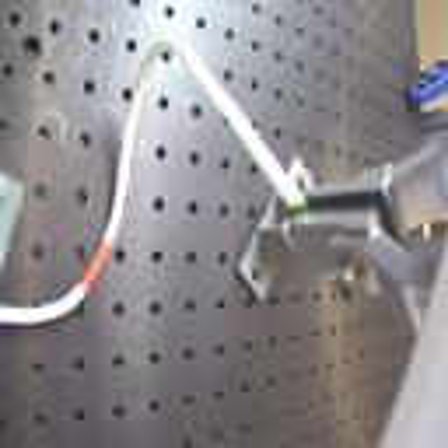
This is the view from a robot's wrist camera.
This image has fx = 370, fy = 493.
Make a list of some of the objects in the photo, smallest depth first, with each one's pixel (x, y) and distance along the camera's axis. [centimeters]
- gray metal block: [12, 194], 17.1 cm
- blue plastic clamp: [435, 82], 40.0 cm

